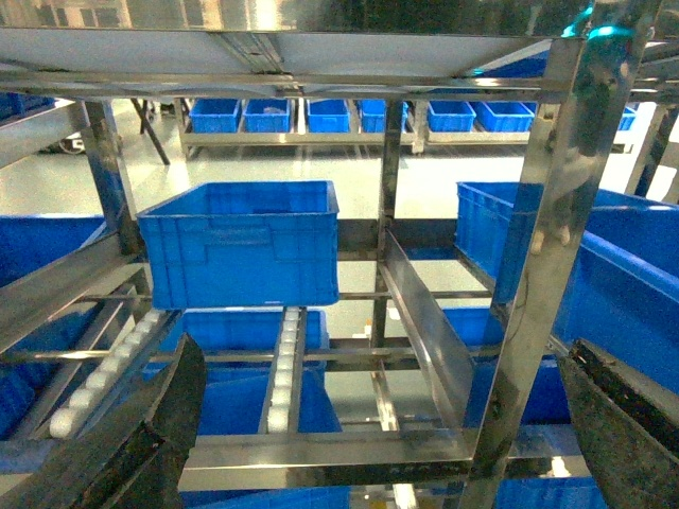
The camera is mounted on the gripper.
Give me the depth of the point at (108, 214). Use a full sentence. Answer: The point at (108, 214) appears at a camera distance of 1023 mm.
Based on this photo, what's the distance between the point at (323, 200) and the point at (586, 364)? Use a full sentence. Answer: Between the point at (323, 200) and the point at (586, 364), the distance is 1015 mm.
I'd like the distance from the camera to the point at (625, 382). Use a full sentence. Answer: From where the picture was taken, the point at (625, 382) is about 81 mm away.
Who's closer to the camera, the point at (323, 200) or the point at (73, 334)? Use a full sentence. Answer: Between the point at (323, 200) and the point at (73, 334), the one that comes first in depth is the point at (73, 334).
Estimate how far the point at (440, 333) lies from the point at (108, 214) in the physical scene. Use a full sentence. Answer: The point at (108, 214) and the point at (440, 333) sit about 851 mm from each other.
